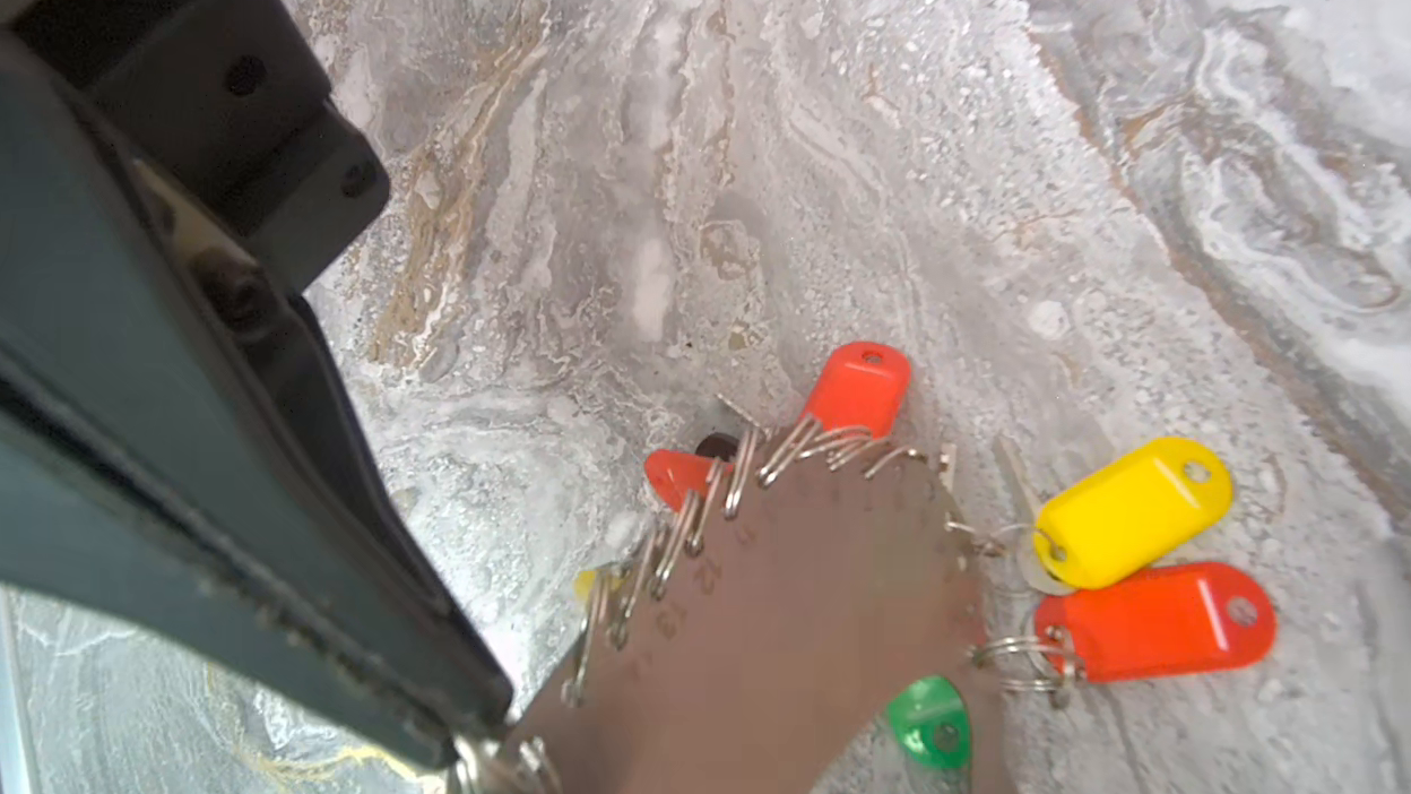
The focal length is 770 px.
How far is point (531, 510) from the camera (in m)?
0.219
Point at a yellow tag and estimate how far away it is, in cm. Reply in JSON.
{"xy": [1153, 499], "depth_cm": 17.6}
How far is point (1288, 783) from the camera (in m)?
0.160
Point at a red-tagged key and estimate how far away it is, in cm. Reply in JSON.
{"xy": [1176, 621], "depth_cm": 16.6}
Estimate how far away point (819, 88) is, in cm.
24.9
